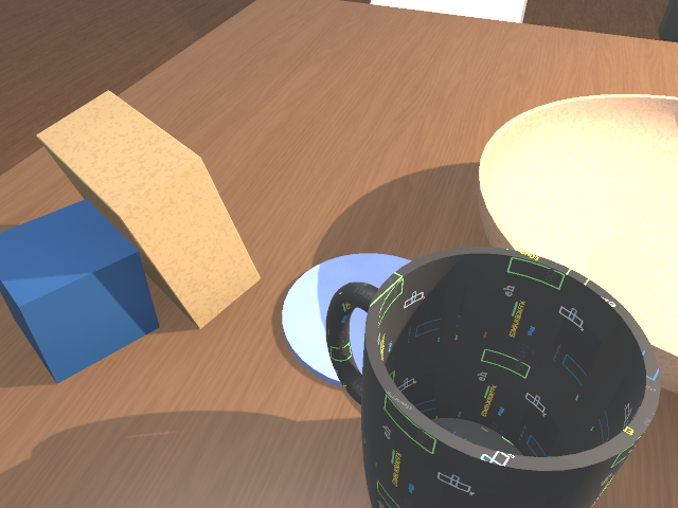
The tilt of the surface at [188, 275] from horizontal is 90 deg.
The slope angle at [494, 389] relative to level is 84 deg.
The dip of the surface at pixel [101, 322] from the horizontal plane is 90 deg.
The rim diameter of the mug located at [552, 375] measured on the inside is 3.2 in.
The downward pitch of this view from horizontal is 41 deg.
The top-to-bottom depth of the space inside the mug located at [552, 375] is 3.8 in.
